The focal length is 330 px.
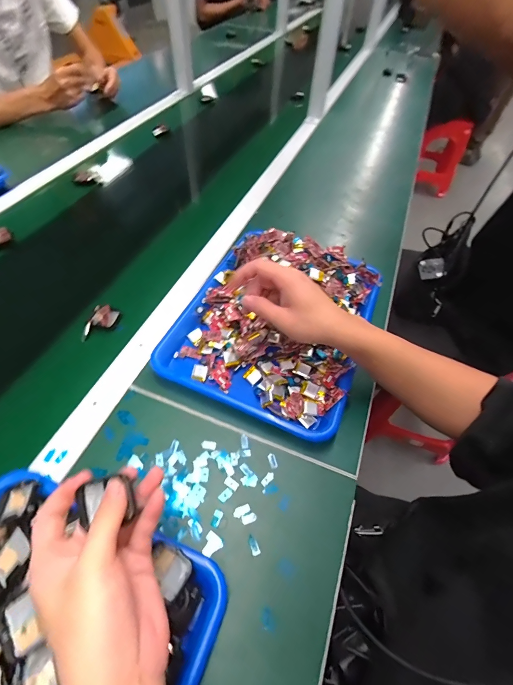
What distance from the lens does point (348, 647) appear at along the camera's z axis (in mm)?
349

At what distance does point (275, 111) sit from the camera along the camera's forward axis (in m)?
1.844

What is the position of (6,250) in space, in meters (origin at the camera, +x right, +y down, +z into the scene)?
(-0.441, -0.163, 0.584)

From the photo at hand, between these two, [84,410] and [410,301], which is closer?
[84,410]

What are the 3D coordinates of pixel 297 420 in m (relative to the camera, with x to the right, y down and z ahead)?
(0.049, 0.093, 0.395)

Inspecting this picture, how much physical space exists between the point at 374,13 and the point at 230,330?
6.492ft

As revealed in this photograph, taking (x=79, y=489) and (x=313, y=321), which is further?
(x=313, y=321)

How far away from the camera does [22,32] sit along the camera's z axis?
2.848 ft

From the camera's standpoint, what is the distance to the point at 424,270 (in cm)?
78.1

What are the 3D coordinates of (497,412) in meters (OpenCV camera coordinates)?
(0.246, 0.071, 0.337)

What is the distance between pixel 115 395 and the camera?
41.4 centimetres

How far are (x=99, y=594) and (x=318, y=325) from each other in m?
0.281

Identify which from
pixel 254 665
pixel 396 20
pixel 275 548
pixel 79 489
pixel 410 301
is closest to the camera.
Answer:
pixel 79 489

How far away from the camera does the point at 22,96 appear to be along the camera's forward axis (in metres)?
0.789

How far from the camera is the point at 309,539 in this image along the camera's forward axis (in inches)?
13.19

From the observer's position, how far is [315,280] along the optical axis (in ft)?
1.637

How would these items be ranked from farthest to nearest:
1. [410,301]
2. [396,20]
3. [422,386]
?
[396,20]
[410,301]
[422,386]

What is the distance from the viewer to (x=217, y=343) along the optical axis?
45.4cm

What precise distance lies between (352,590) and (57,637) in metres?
0.309

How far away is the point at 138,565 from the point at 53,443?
0.201 meters

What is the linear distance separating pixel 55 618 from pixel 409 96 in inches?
68.91

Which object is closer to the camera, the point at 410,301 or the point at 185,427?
the point at 185,427

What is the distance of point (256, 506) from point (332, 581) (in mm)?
97
